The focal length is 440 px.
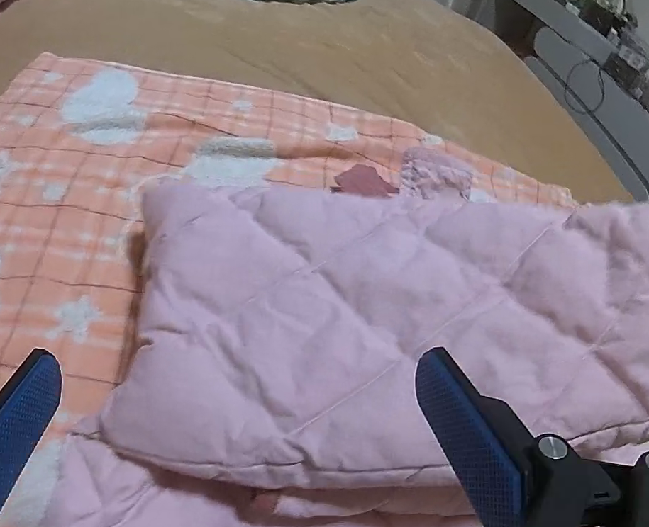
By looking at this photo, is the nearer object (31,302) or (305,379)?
(305,379)

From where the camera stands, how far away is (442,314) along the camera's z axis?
0.830 feet

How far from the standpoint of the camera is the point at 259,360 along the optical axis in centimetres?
22.0

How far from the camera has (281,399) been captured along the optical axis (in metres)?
0.21

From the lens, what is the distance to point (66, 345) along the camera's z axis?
25.1 centimetres

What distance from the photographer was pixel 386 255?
10.74 inches

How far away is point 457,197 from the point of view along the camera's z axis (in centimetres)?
46.6

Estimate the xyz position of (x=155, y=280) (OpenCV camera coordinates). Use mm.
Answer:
(-97, 11, 239)

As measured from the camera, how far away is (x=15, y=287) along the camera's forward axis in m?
0.26

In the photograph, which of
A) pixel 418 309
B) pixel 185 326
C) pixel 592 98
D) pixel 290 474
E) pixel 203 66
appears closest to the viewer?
pixel 290 474

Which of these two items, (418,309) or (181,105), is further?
(181,105)

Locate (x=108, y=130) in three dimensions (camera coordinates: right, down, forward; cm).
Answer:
(-21.4, -13.5, 38.7)

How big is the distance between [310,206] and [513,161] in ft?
1.73

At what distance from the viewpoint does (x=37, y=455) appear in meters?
0.20

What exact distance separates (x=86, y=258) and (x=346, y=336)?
20.6 cm

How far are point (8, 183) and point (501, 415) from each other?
39.8 centimetres

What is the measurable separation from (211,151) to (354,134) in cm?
19.4

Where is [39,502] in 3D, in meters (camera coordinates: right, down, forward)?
(-0.153, 0.143, 0.183)

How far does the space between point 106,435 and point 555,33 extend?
245.4 cm

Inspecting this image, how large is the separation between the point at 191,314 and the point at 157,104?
31.5cm

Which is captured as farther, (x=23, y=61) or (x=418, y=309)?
(x=23, y=61)

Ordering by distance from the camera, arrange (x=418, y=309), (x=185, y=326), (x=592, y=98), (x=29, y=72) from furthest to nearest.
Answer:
(x=592, y=98), (x=29, y=72), (x=418, y=309), (x=185, y=326)

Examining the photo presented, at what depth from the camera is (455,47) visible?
1.04 metres
